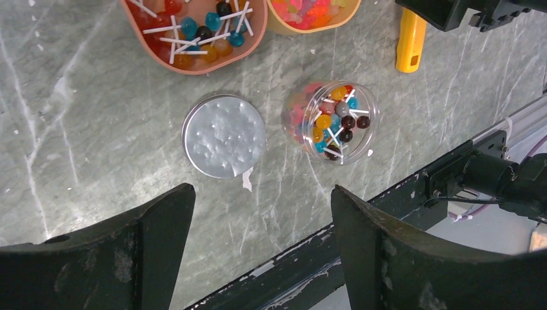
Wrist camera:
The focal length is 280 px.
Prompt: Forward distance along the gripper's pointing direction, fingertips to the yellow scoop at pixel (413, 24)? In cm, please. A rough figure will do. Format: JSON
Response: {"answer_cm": 23}

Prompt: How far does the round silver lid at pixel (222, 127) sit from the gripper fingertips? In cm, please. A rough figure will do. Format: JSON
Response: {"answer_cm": 14}

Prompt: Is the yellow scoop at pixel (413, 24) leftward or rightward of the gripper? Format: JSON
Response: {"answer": "right"}

